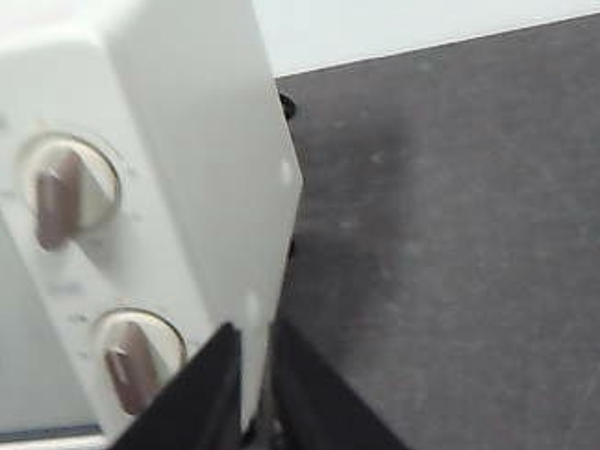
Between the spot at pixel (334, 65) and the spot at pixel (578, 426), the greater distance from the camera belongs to the spot at pixel (334, 65).
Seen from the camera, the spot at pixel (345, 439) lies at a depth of 3.5 inches.
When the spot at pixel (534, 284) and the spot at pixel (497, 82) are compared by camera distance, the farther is the spot at pixel (497, 82).
